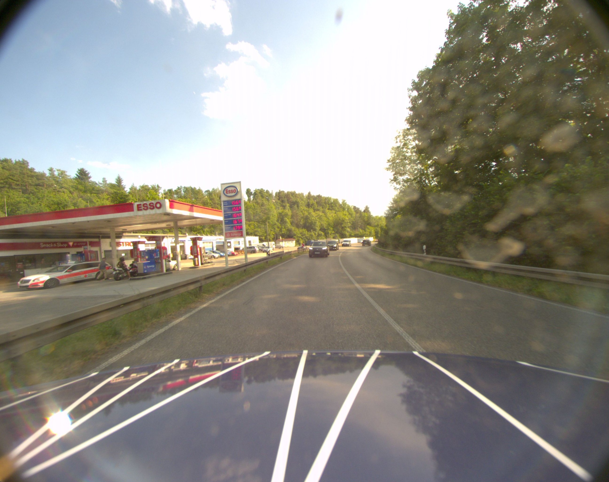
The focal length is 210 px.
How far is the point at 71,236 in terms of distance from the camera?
21.6m

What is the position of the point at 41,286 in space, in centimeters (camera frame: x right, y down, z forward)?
(-1687, 275, 1365)

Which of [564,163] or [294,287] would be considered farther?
[564,163]

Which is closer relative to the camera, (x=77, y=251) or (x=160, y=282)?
(x=160, y=282)

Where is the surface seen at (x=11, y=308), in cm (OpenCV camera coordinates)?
(-1286, 286, 936)

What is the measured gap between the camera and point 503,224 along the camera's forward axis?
9146 millimetres

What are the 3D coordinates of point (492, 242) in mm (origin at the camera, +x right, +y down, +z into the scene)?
(7810, -34, 8925)

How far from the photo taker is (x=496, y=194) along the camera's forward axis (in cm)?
920

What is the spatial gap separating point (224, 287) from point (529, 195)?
12.3 metres

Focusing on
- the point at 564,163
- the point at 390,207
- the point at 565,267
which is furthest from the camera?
the point at 390,207

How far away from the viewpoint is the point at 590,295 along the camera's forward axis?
5.09 meters

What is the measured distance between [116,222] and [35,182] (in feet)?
313

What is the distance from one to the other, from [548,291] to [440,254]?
7530mm

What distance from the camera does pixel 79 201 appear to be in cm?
7595

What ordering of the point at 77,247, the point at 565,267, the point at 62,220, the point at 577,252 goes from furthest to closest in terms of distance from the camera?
the point at 77,247, the point at 62,220, the point at 565,267, the point at 577,252

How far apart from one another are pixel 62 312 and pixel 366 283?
1193 centimetres

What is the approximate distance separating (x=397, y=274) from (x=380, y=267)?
2.84 metres

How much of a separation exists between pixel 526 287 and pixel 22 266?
3267 centimetres

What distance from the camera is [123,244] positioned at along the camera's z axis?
26724mm

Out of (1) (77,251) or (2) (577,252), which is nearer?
(2) (577,252)

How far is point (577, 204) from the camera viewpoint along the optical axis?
6323 millimetres

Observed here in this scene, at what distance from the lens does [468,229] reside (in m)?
10.7

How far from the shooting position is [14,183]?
69305mm
